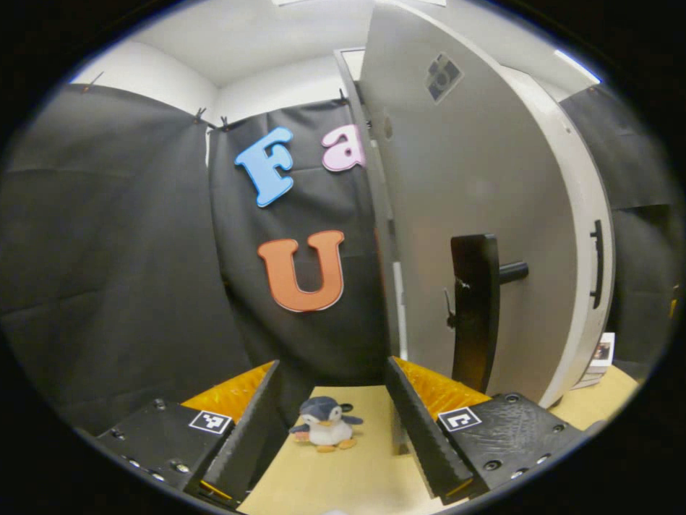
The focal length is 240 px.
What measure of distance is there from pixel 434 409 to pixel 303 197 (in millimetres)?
880

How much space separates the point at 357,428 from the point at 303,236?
2.645ft

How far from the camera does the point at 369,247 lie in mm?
866

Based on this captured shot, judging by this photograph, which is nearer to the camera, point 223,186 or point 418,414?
point 418,414

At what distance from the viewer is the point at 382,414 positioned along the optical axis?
595 millimetres

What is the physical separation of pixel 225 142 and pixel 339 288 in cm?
89.7

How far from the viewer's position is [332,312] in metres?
0.87

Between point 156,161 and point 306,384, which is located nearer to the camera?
point 156,161

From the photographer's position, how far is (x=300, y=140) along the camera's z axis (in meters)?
0.84

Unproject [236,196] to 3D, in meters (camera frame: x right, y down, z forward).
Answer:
(-0.441, -0.291, 0.861)

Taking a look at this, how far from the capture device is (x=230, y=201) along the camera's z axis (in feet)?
2.79

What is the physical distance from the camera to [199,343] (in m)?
0.63

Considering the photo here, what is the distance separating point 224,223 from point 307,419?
842mm

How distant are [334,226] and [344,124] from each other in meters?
0.51

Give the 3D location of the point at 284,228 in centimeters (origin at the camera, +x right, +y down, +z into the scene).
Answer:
(-23.0, -13.1, 88.4)

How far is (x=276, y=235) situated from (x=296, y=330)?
1.445ft

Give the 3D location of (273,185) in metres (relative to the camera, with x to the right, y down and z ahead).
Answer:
(-0.278, -0.330, 0.862)

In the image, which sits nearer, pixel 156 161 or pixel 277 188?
pixel 156 161

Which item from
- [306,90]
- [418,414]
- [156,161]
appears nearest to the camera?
[418,414]

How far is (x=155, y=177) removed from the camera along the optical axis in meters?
0.54

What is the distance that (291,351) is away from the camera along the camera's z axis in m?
0.88

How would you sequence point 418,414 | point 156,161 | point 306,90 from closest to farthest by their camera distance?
point 418,414 → point 156,161 → point 306,90

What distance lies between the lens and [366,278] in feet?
2.85
